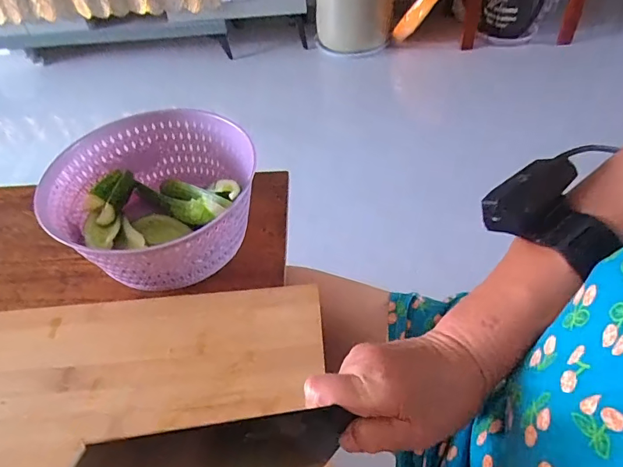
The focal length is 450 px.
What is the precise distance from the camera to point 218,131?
0.517 metres

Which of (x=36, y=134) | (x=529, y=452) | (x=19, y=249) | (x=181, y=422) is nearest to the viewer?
(x=529, y=452)

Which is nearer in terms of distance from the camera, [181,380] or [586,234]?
[586,234]

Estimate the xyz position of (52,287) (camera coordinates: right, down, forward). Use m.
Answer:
(-0.279, 0.059, 0.479)

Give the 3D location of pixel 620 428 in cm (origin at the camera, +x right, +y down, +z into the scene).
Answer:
(14.1, 8.9, 20.4)

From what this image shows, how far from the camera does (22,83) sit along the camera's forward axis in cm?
183.0

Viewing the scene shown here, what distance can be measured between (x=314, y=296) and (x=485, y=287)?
16.1cm

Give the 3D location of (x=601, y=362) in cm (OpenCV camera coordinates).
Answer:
(14.4, 6.4, 22.1)

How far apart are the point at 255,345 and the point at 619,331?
0.272 metres

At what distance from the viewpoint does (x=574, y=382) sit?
23.5 cm

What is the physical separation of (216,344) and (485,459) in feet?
0.759

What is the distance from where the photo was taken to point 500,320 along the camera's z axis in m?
0.296

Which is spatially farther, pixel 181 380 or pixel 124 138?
pixel 124 138

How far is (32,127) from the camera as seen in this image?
1969 millimetres

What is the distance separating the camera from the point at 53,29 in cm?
168.5

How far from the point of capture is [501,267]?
323 mm

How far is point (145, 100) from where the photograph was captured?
6.419 ft

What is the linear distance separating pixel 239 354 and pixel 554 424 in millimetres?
245

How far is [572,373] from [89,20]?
194.5 centimetres

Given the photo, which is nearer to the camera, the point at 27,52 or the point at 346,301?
the point at 346,301

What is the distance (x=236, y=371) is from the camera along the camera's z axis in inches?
14.93

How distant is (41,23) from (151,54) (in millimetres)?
392

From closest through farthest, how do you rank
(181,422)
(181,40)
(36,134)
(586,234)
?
(586,234), (181,422), (181,40), (36,134)
